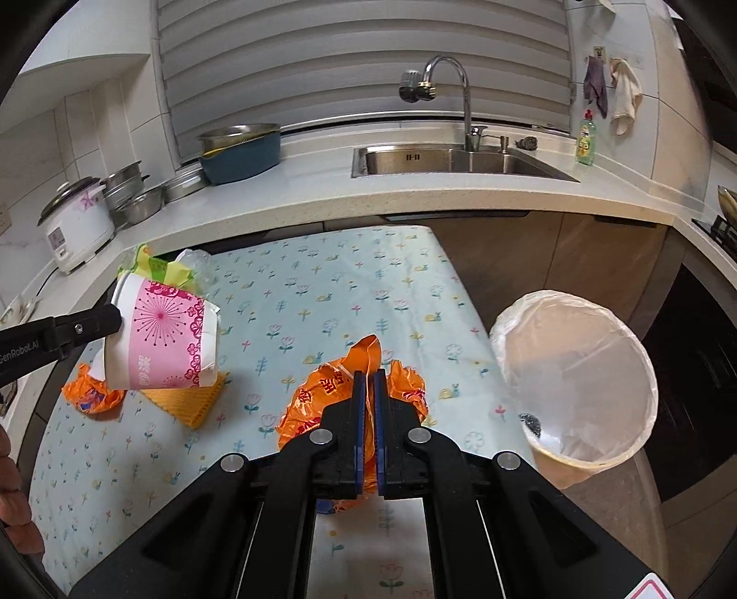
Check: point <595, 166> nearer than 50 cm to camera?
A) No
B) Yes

A) No

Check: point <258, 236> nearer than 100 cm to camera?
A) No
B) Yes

B) Yes

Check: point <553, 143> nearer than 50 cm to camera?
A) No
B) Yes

A) No

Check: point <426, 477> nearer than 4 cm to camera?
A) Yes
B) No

B) No

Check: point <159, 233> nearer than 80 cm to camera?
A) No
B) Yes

B) Yes

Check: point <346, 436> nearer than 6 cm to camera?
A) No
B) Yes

A) No

